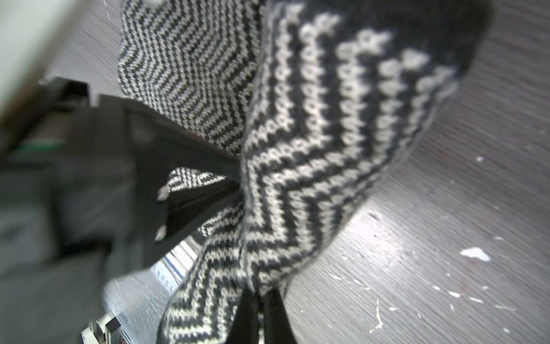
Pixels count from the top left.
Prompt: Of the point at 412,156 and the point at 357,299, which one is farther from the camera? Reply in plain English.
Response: Of the two, the point at 357,299 and the point at 412,156, the farther is the point at 357,299.

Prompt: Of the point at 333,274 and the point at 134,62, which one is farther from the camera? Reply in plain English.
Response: Of the two, the point at 134,62 and the point at 333,274, the farther is the point at 134,62.

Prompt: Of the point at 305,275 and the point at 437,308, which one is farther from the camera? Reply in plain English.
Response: Of the two, the point at 437,308 and the point at 305,275, the farther is the point at 305,275.

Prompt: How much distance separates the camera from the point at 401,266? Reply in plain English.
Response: Seen from the camera, the point at 401,266 lies at a depth of 0.128 metres.

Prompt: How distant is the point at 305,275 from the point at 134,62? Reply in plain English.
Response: The segment joining the point at 134,62 and the point at 305,275 has a length of 0.251 metres.

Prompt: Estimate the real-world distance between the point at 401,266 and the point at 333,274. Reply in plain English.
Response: The vector from the point at 401,266 to the point at 333,274 has a length of 0.050 metres.

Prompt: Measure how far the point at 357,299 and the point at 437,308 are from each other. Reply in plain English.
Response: A string stretched from the point at 357,299 to the point at 437,308 would measure 0.049 metres.

